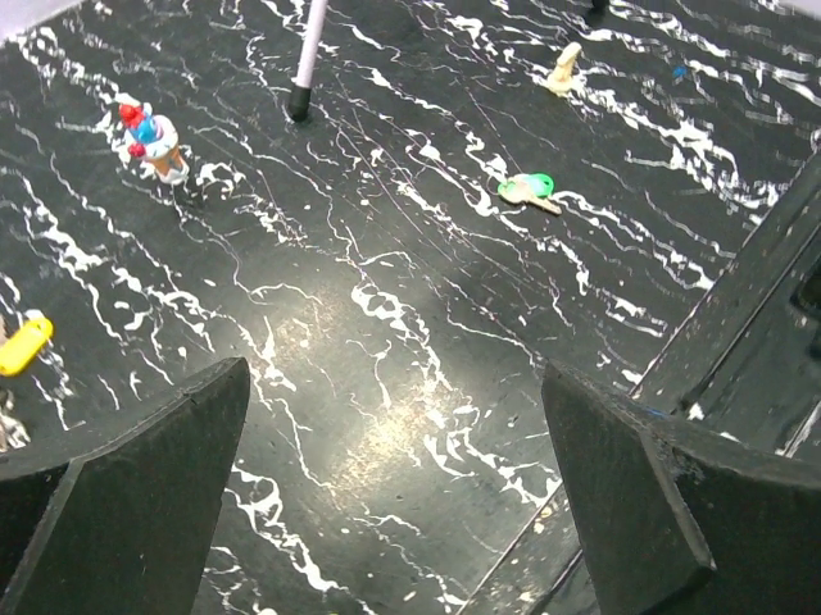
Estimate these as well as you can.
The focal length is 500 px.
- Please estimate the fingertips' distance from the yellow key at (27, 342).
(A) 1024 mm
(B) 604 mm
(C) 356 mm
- C
